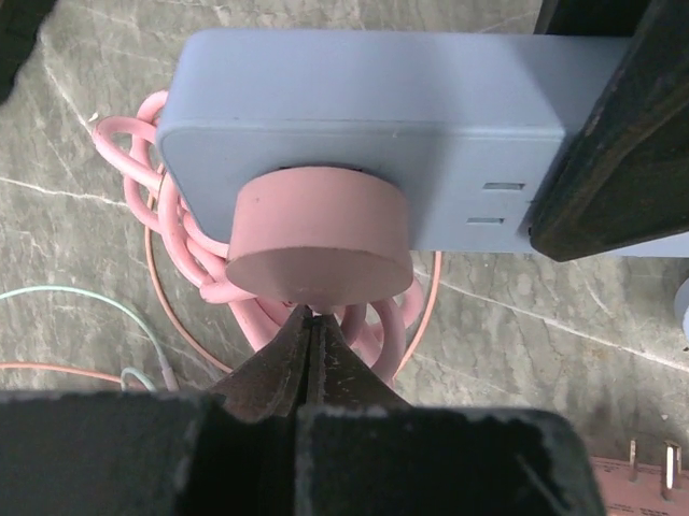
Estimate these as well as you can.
Compute the depth of the point at (521, 142) in camera coordinates. Give it in millimetres. Number only.
77
Between the point at (310, 216) and the point at (88, 39), which is further from where the shot was taken?
point at (88, 39)
the depth at the point at (311, 102)? Give it in millimetres. Number only.
75
Tell me how far into the scene the point at (397, 224) sits, measured from the camera. Give it in millimetres. Number only.
81
Would the point at (680, 180) be farther from the viewpoint than the point at (424, 383)?
No
